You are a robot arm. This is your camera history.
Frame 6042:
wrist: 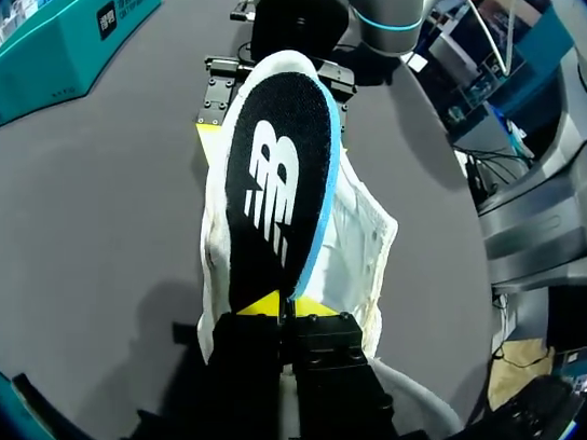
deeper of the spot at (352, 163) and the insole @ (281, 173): The spot at (352, 163).
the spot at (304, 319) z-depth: 0.087m.
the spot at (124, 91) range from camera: 0.197m.
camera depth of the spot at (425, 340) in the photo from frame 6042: 0.202m.
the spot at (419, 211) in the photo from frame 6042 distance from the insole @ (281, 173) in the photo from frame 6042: 0.217m.
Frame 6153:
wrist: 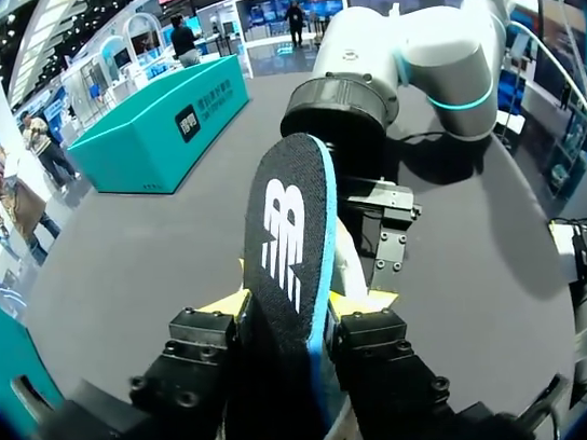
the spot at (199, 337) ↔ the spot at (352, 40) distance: 0.264m.
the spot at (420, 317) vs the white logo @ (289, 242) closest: The white logo @ (289, 242).
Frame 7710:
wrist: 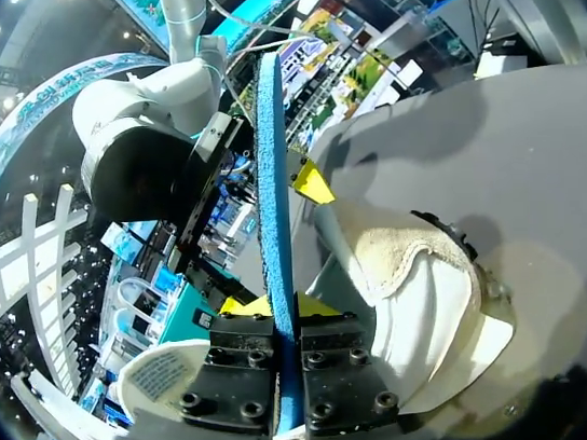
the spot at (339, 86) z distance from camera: 2.232m.
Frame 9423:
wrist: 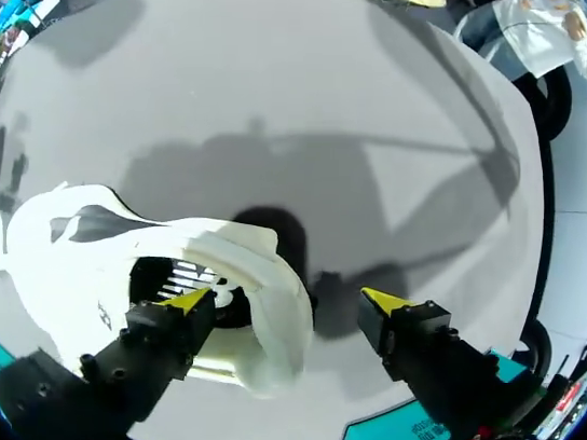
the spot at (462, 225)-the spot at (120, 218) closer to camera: The spot at (120, 218).
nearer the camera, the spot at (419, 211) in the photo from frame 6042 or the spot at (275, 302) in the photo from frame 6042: The spot at (275, 302) in the photo from frame 6042.
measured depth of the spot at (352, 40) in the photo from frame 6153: 0.172m.
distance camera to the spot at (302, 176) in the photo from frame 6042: 0.100m.
